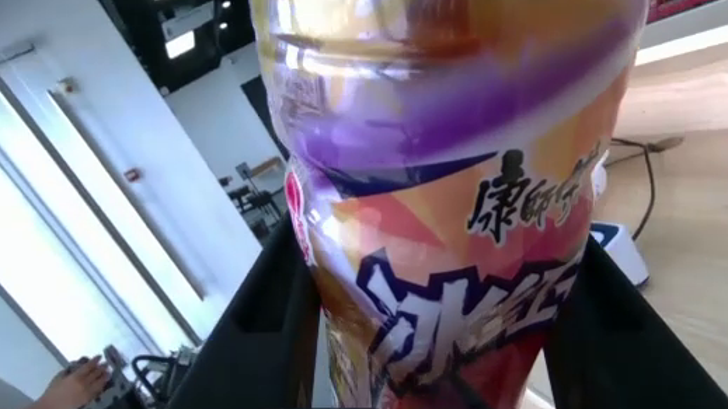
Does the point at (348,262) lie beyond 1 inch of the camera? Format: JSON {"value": true}
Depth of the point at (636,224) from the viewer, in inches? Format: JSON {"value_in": 22.1}
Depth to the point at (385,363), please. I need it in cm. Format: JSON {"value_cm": 8.5}
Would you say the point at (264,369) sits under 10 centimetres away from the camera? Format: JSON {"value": true}
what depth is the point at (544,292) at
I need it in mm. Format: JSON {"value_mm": 78}
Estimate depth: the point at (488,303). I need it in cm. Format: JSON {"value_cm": 7.5}
